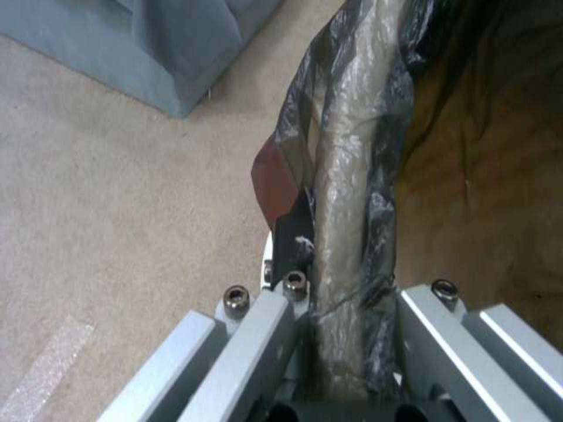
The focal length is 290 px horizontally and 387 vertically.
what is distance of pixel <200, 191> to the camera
Somewhere near 0.517 m.
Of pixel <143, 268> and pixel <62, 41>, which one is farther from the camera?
That would be pixel <62, 41>.
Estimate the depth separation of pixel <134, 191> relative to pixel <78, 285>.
Depth difference is 0.087 m.
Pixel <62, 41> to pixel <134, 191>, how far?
approx 0.339 m
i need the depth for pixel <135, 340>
The depth is 0.390 m.
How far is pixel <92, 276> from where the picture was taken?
The camera is 0.429 m from pixel <92, 276>.
